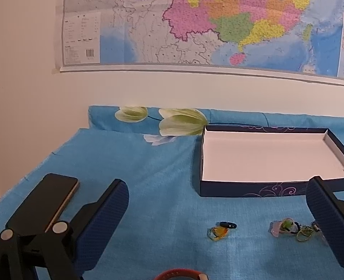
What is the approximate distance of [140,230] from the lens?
274 millimetres

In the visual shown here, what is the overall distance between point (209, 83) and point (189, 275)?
1.422ft

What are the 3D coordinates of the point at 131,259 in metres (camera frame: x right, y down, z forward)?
(-0.054, 0.140, 0.232)

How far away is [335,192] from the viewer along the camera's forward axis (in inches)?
11.55

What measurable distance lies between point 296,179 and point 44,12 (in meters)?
0.79

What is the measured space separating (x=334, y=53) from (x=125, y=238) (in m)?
0.60

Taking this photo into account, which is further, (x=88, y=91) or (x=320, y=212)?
(x=88, y=91)

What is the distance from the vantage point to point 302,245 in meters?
0.22

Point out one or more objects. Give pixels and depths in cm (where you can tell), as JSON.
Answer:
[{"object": "small yellow-green ring", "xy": [218, 232]}, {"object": "worktop", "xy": [150, 173], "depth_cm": 38.8}, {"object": "phone", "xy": [63, 198], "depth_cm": 30.9}]

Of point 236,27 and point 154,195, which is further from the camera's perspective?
point 236,27

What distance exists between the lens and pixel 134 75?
21.68 inches

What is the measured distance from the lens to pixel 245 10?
0.43 meters

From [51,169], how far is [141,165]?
183 millimetres

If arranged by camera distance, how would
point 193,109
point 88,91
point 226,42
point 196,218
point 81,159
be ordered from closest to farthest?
point 196,218, point 81,159, point 226,42, point 193,109, point 88,91

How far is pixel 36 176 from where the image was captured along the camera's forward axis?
35.6 centimetres

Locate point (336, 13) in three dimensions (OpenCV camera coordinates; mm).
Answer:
(401, -317, 371)

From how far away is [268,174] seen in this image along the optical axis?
1.193ft

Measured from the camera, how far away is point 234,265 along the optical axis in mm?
217
